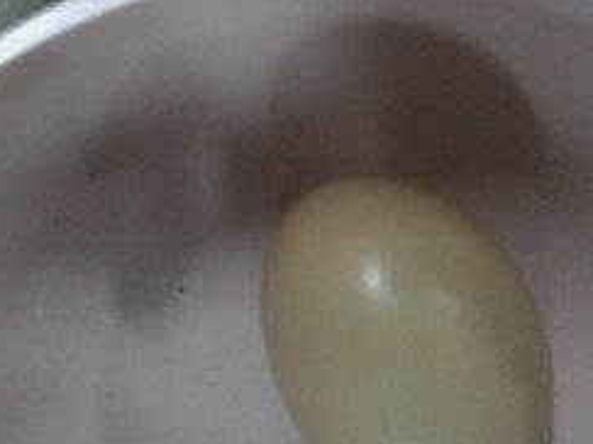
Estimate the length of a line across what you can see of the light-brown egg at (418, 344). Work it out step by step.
Actual size ≈ 4.0 cm
Edge pixels: (282, 390), (534, 306)
Size in the image = √((534 - 282)² + (390 - 306)²) = 266 px
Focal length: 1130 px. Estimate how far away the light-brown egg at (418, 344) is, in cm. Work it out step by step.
Depth = focal length · actual size / size in the image = 1130 · 4.0 / 266 = 17.0 cm
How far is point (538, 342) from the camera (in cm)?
17.1
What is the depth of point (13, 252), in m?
0.176
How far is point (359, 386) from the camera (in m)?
0.167
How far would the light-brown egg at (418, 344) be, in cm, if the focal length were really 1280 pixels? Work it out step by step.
Depth = focal length · actual size / size in the image = 1280 · 4.0 / 266 = 19.2 cm
